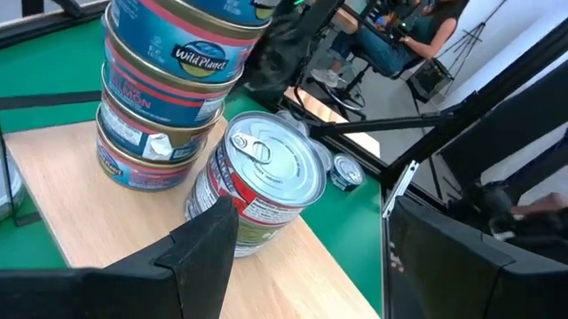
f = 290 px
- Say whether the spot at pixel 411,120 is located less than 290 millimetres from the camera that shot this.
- no
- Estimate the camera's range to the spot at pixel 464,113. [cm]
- Estimated at 57.1 centimetres.
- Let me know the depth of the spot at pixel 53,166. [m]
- About 0.218 metres.
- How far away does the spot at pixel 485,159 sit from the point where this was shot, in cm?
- That's 278.0 centimetres.
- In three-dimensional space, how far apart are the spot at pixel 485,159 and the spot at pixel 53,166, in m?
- Estimated: 3.323 metres.
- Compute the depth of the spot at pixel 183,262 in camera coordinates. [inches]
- It's 2.4 inches away.
